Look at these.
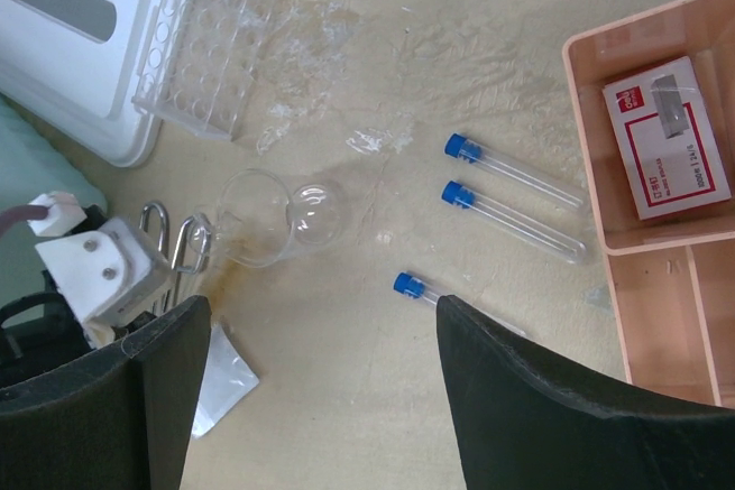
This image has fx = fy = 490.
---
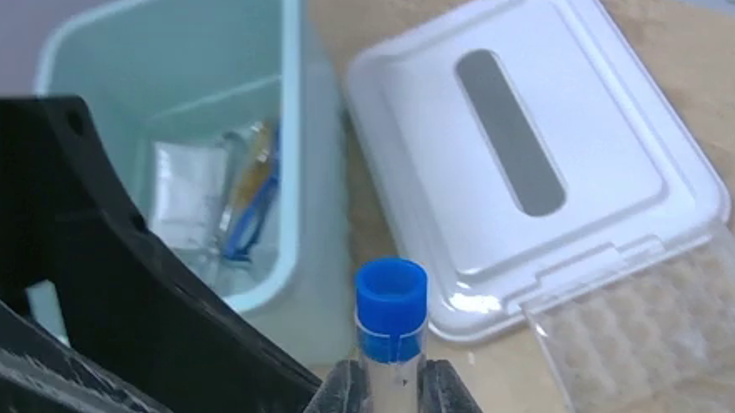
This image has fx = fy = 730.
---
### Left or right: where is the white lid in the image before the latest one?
Left

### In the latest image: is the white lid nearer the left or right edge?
Right

